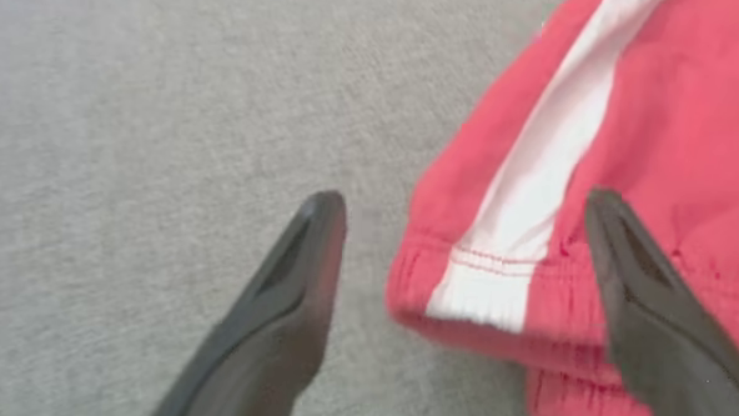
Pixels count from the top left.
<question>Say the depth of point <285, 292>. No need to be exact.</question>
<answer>Depth: 8 centimetres.</answer>
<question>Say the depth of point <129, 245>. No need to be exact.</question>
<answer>Depth: 18 centimetres.</answer>
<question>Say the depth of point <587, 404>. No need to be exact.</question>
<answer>Depth: 13 centimetres.</answer>
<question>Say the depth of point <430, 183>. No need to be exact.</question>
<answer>Depth: 14 centimetres.</answer>
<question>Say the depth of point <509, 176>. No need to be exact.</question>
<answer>Depth: 14 centimetres.</answer>
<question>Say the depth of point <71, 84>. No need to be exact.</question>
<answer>Depth: 22 centimetres.</answer>
